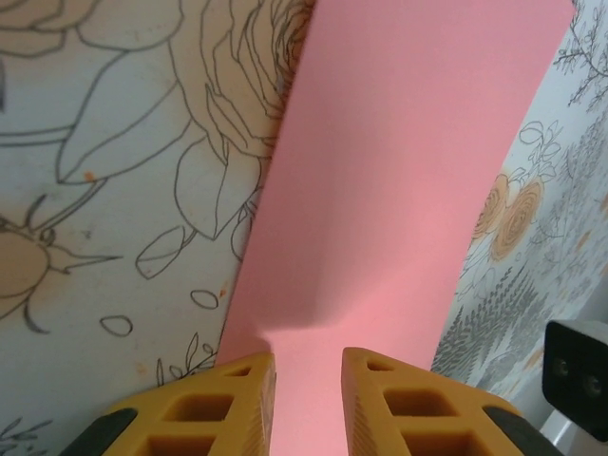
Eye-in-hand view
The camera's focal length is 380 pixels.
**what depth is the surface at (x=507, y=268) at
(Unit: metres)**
0.19 m.

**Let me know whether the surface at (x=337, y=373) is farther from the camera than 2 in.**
Yes.

